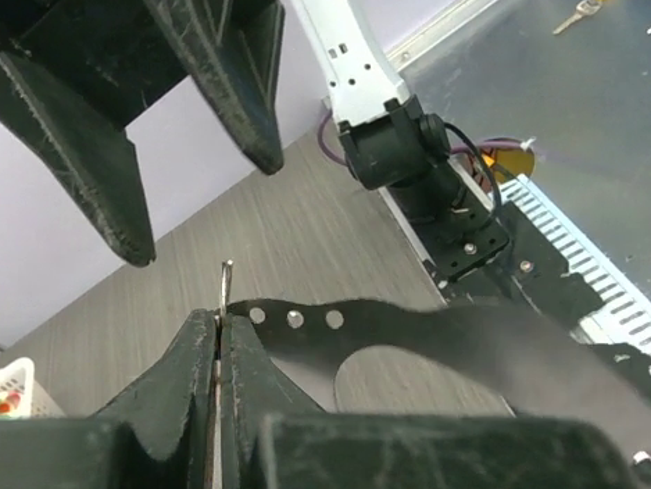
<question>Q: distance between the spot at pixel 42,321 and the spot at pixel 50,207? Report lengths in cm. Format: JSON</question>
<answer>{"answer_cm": 23.8}</answer>
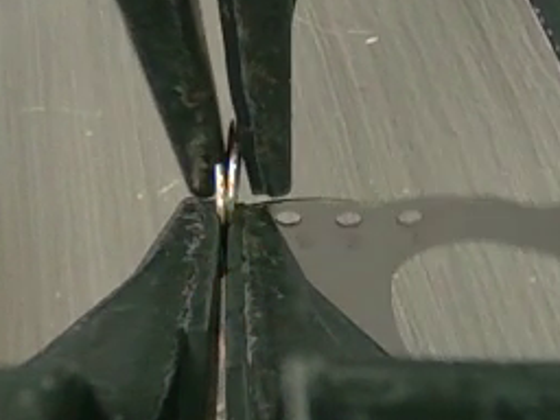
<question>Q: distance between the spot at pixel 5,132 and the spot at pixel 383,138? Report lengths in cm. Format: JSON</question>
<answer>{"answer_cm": 36.1}</answer>
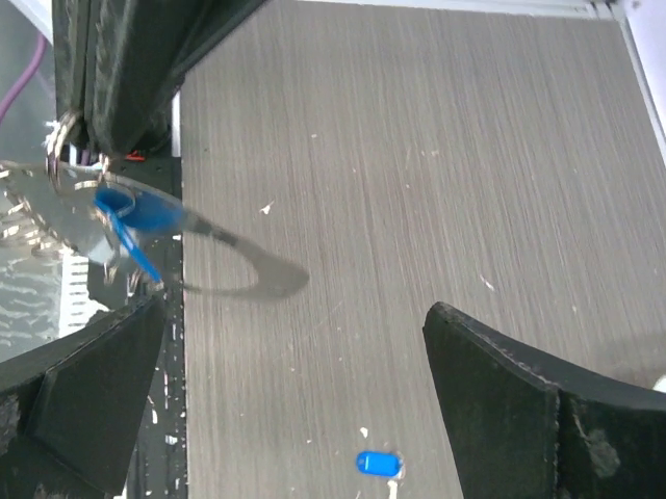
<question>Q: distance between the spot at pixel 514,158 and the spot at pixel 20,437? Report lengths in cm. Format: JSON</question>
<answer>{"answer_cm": 67.3}</answer>
